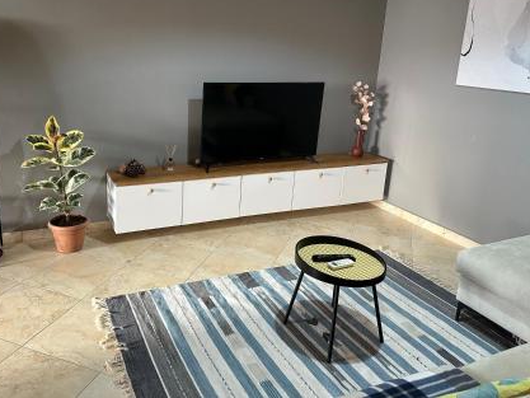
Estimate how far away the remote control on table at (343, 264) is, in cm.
225.2
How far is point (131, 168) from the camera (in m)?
3.32
